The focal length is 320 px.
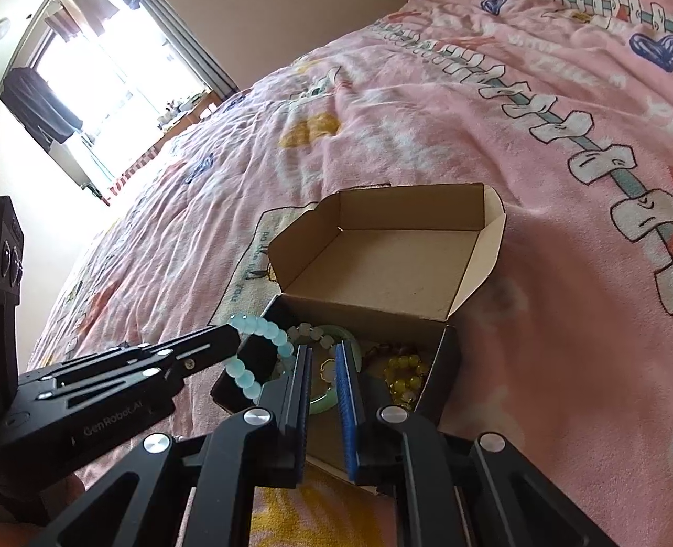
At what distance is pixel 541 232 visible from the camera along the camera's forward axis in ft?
0.676

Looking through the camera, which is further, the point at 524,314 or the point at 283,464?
the point at 524,314

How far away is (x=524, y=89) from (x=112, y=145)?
10.954ft

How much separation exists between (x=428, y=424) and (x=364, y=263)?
193 millimetres

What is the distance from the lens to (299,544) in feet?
0.488

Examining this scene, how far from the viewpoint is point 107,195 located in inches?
80.50

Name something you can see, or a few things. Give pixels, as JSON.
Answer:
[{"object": "bright window", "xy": [116, 68]}]

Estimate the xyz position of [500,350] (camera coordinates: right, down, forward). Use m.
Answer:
(0.104, 0.048, 0.181)

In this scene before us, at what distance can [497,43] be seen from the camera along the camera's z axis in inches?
16.58

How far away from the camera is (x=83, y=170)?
7.416 feet

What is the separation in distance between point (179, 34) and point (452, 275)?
2.565m

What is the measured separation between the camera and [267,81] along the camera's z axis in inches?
41.67

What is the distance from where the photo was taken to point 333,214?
314 mm

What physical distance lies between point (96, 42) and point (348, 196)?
3.104 m

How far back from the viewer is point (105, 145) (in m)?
2.390

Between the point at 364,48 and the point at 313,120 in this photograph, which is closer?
the point at 313,120

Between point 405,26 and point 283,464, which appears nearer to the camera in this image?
point 283,464

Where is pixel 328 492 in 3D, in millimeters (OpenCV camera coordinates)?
(-3, 136, 167)
